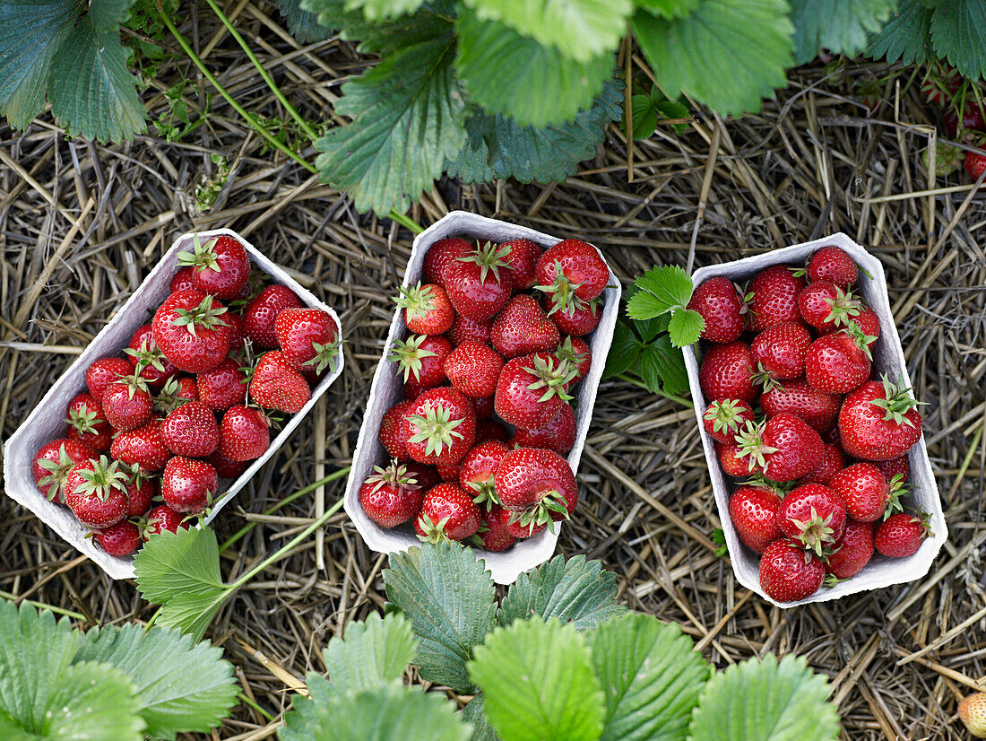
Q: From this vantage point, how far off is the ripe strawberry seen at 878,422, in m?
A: 0.547 m
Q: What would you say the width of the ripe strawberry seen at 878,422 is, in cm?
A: 4.2 cm
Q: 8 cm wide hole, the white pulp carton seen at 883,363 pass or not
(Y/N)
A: N
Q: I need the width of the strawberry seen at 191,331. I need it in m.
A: 0.041 m
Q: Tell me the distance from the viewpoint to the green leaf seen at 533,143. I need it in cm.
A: 54.7 cm
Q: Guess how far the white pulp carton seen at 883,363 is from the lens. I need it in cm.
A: 57.6 cm
